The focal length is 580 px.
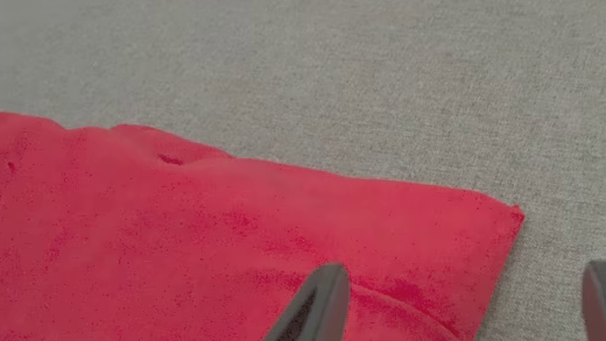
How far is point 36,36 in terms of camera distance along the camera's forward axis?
0.473 metres

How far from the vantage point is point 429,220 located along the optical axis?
18.5cm

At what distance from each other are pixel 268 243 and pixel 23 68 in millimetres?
319

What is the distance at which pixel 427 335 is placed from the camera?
0.524ft

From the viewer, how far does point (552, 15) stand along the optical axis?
11.18 inches

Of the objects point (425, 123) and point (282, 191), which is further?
point (425, 123)

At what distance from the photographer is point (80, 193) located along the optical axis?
0.742 feet

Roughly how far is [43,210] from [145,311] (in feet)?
0.204

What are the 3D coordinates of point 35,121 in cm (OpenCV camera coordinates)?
(-10.1, -1.9, 25.5)

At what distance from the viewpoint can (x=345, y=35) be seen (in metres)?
0.329

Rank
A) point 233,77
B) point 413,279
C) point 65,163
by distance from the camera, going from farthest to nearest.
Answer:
1. point 233,77
2. point 65,163
3. point 413,279

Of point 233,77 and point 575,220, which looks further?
point 233,77

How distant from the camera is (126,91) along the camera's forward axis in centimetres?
36.6

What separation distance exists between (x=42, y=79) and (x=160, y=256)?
0.259 meters

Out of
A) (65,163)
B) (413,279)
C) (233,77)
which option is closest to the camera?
(413,279)

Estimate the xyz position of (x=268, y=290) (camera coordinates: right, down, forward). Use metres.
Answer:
(-0.009, 0.035, 0.176)

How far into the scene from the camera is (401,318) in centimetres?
16.0

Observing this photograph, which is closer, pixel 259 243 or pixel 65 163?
pixel 259 243

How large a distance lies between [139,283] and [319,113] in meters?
0.124

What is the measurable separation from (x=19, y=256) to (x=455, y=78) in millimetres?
189

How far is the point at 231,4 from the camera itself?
404 millimetres

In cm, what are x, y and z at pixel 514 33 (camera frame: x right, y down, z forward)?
(10.8, -7.2, 28.2)

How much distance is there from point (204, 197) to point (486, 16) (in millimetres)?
188
